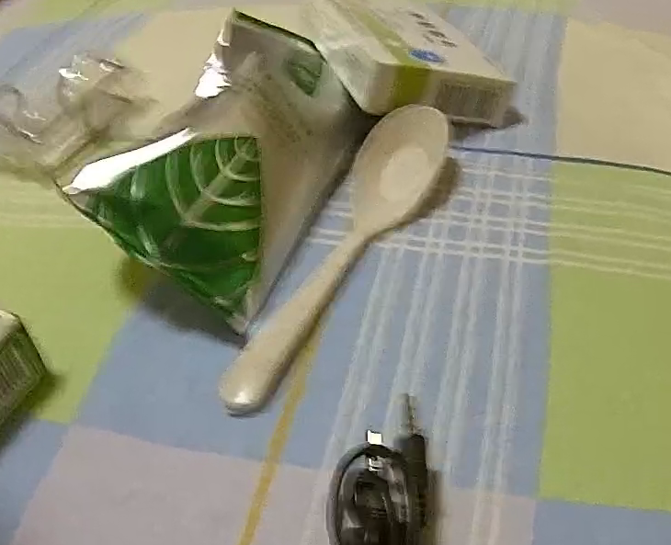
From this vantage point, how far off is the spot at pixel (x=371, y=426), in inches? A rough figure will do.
It's 8 in away.
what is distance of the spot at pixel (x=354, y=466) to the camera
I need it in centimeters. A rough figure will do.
18 cm, roughly.
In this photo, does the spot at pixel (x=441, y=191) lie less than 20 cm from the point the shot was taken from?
No.
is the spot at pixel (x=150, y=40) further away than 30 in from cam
No.
